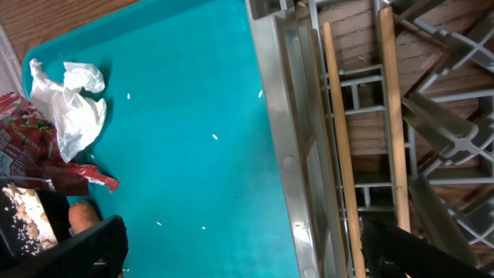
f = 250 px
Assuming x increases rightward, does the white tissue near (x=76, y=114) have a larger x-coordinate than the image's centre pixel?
No
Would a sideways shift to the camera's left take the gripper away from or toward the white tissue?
Toward
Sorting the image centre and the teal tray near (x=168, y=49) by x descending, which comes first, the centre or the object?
The centre
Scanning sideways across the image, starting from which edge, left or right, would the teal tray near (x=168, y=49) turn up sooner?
Left
